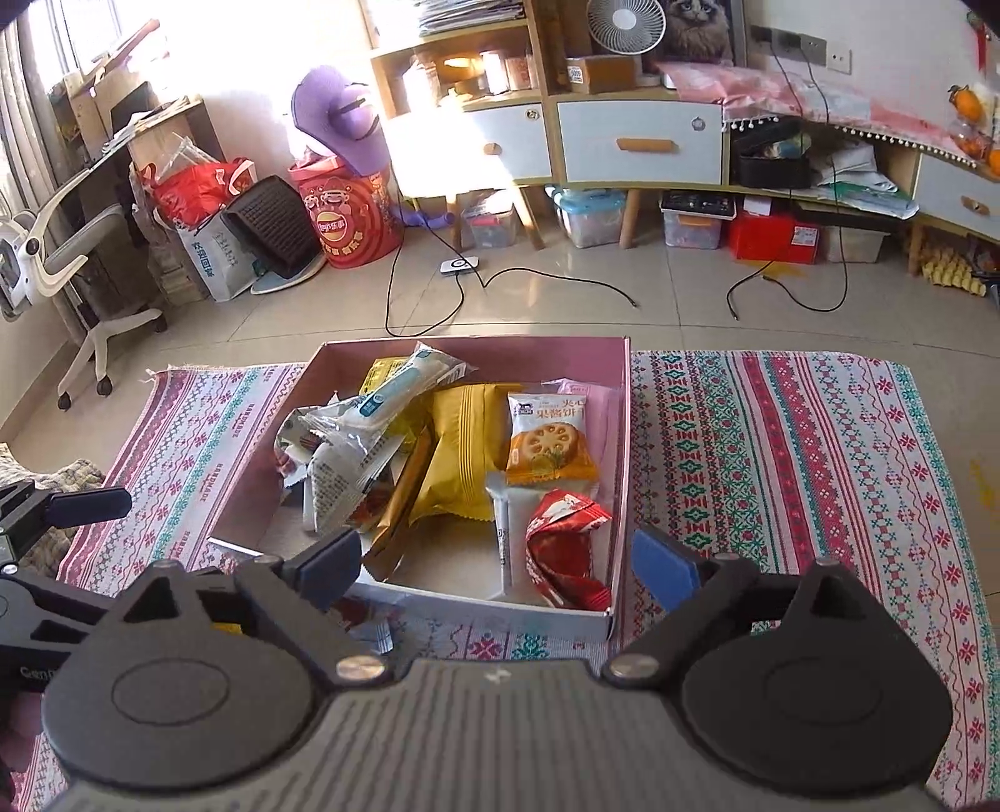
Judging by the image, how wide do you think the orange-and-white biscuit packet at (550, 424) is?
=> 42 mm
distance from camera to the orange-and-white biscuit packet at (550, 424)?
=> 267 mm
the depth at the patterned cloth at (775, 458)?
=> 273 mm
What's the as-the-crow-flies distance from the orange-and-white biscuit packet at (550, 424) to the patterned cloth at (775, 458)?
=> 159 mm
